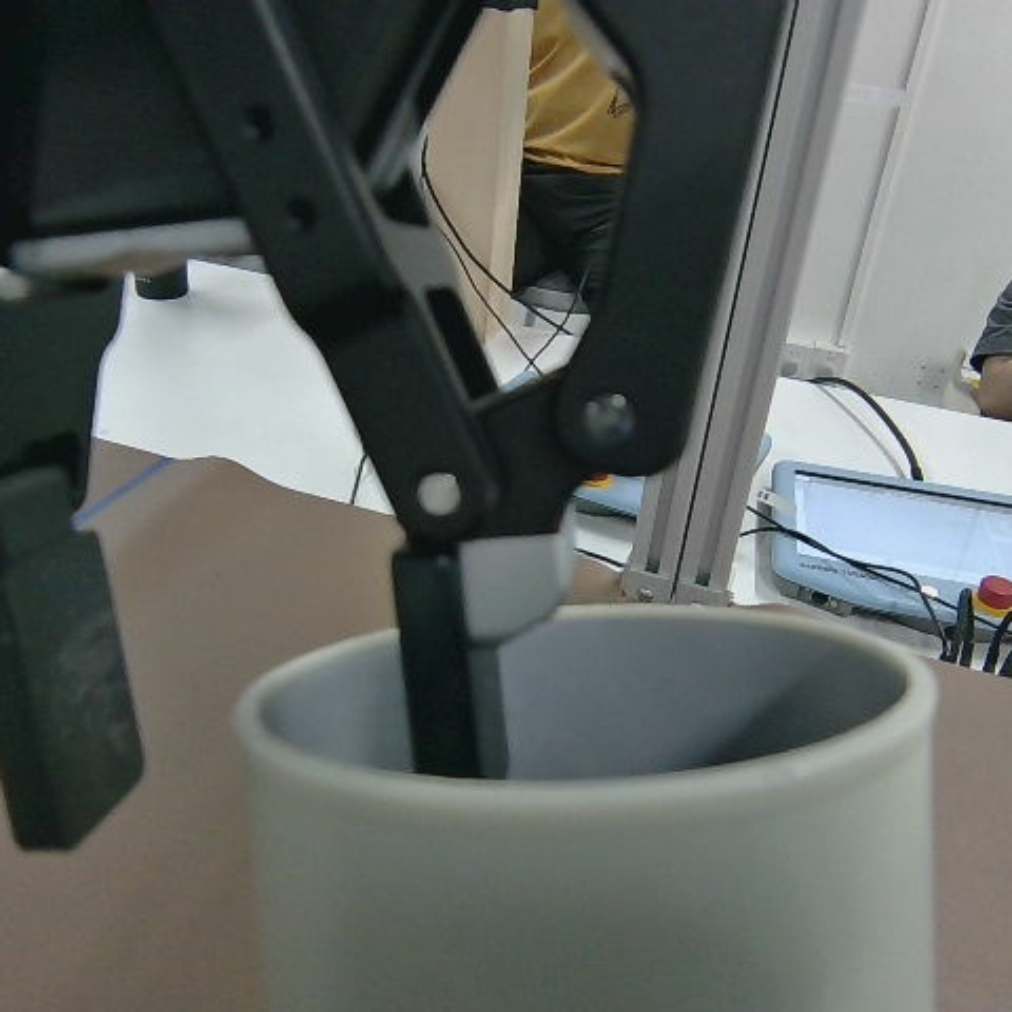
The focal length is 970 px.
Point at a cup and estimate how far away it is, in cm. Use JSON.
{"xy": [701, 838], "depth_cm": 10.2}
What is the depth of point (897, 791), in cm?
11.6
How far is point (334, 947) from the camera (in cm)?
11.2
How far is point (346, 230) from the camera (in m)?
0.107
